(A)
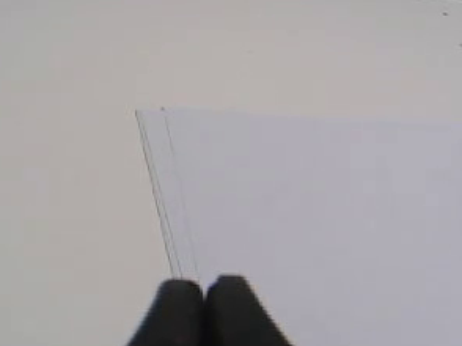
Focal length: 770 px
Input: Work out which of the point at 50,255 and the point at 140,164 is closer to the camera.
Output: the point at 50,255
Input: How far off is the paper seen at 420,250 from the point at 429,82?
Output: approximately 0.197 metres
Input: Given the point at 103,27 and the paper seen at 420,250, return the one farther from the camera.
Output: the point at 103,27
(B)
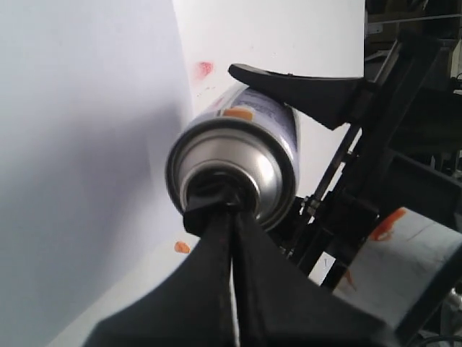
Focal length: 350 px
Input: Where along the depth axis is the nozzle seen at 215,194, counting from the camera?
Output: approximately 0.121 metres
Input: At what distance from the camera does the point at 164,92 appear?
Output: approximately 0.261 metres
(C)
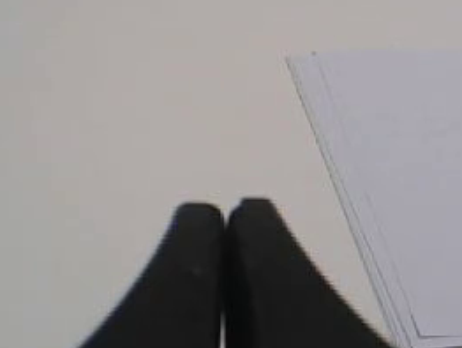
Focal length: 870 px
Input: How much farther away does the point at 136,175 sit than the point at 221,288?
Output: approximately 0.322 metres
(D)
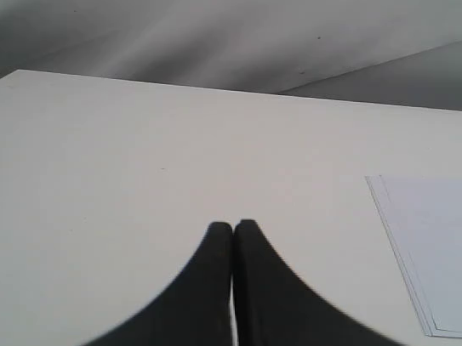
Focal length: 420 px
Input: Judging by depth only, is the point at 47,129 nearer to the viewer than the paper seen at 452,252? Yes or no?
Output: no
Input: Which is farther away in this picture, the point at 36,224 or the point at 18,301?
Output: the point at 36,224
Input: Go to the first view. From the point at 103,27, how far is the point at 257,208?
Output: approximately 0.199 metres
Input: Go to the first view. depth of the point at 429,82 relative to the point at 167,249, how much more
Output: approximately 0.198 metres
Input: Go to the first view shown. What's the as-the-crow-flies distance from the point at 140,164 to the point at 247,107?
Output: approximately 0.102 metres
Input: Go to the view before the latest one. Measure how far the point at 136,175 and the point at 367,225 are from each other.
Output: approximately 0.111 metres
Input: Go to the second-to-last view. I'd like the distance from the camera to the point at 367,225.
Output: approximately 0.401 metres
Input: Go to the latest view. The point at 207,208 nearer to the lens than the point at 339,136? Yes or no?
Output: yes
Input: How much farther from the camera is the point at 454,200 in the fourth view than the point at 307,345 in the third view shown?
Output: 0.379 metres
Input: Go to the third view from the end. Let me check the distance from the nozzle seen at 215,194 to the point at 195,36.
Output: approximately 0.195 metres
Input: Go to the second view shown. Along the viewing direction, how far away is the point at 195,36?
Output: approximately 0.282 metres
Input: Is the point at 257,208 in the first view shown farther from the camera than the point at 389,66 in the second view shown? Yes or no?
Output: yes
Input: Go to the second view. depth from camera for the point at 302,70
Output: approximately 0.449 metres
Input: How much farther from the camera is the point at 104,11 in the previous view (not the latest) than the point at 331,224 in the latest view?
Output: 0.119 metres
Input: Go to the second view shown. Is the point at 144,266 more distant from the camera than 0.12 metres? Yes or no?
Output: yes
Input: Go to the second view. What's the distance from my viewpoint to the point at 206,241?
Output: approximately 0.094 metres
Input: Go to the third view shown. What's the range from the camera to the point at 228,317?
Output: approximately 0.103 metres
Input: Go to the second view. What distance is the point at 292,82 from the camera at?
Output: approximately 0.176 metres
